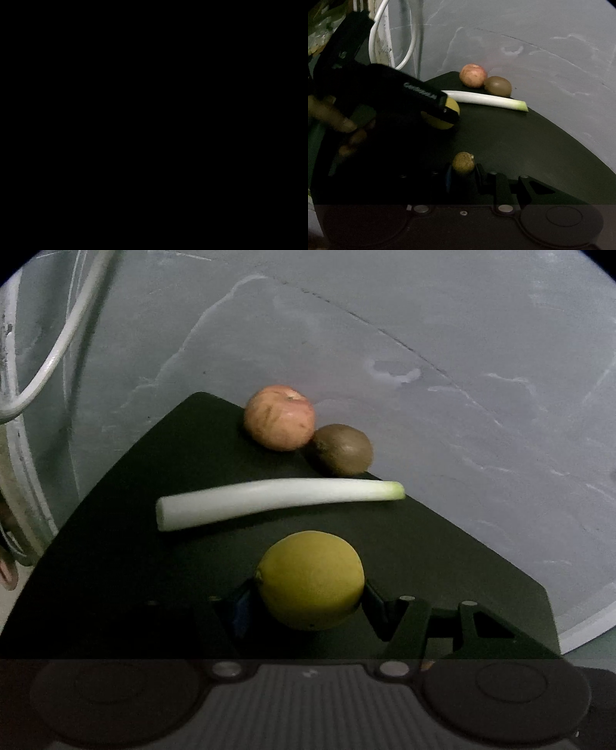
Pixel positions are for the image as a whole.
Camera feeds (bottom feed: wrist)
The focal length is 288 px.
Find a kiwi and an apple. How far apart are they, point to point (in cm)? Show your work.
Kiwi: pixel (344, 449), depth ≈ 24.9 cm
Apple: pixel (280, 422), depth ≈ 22.8 cm
Offset in the image plane ≈ 5.7 cm
Depth offset = 24.9 − 22.8 = 2.1 cm
Total distance = √(offset in the image plane² + depth offset²) = √(5.7² + 2.1²) = 6.1 cm
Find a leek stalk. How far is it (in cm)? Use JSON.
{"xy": [278, 498], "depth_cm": 19.8}
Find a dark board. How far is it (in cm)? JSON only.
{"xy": [116, 543], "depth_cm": 14.0}
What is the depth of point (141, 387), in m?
0.278
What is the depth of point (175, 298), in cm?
20.0
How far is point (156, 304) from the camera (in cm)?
20.3
